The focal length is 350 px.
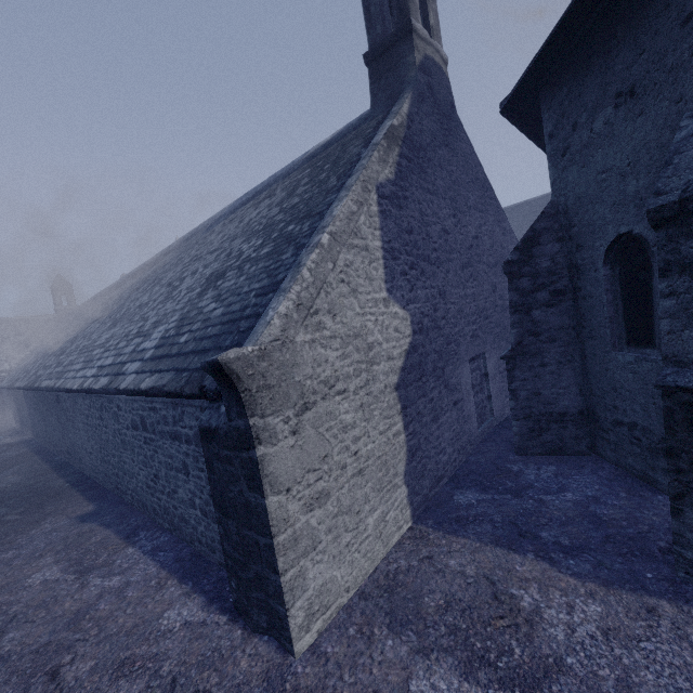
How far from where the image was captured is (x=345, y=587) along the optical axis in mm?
4316

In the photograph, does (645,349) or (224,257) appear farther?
(224,257)

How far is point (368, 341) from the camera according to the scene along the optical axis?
512 cm

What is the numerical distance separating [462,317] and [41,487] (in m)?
13.2

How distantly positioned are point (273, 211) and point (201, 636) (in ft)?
26.4

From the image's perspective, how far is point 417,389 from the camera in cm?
620

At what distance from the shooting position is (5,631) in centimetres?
476

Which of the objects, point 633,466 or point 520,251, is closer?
point 633,466

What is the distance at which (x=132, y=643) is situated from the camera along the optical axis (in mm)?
4211

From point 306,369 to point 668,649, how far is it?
14.2ft

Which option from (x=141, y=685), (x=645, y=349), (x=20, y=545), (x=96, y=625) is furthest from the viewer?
(x=20, y=545)

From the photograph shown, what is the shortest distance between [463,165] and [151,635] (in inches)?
436

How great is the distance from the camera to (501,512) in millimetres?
5574

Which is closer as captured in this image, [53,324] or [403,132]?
[403,132]

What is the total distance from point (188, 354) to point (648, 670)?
251 inches

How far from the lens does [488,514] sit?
219 inches

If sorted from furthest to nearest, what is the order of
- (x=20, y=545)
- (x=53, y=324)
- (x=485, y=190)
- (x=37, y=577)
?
(x=53, y=324), (x=485, y=190), (x=20, y=545), (x=37, y=577)

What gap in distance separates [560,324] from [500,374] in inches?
130

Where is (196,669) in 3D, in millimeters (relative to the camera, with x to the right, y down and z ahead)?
(-1616, 3483, 3734)

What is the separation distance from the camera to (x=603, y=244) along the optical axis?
5.80 m

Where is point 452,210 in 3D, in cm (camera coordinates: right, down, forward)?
(254, -328, 835)

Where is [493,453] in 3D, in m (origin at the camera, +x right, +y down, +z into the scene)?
(3.29, 2.39, 7.77)

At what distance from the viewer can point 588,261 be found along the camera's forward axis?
6.23m
